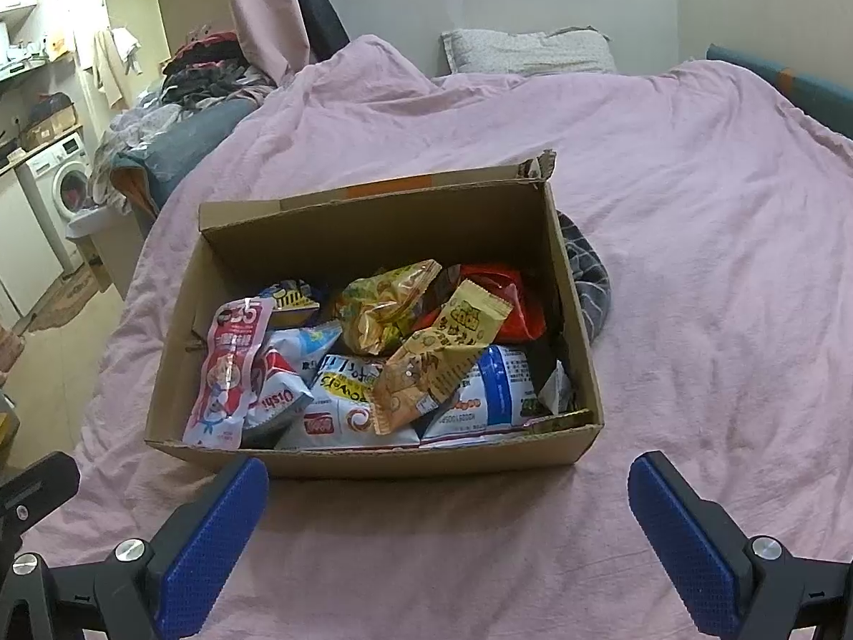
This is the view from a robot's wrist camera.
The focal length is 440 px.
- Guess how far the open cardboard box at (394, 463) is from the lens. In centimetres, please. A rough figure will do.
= 24
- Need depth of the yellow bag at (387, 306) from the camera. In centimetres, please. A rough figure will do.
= 30
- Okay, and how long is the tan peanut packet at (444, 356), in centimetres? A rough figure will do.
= 11
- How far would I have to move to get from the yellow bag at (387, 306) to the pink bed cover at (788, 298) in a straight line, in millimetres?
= 395
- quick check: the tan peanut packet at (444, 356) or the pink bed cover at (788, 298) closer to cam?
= tan peanut packet
